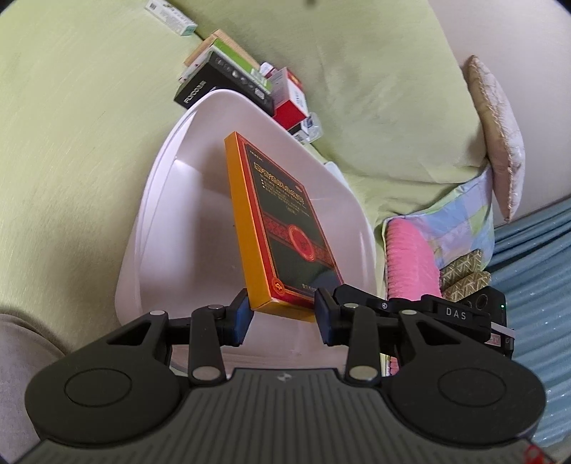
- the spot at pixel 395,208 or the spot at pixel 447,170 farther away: spot at pixel 395,208
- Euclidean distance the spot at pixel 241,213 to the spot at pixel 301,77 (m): 0.436
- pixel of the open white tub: 156,199
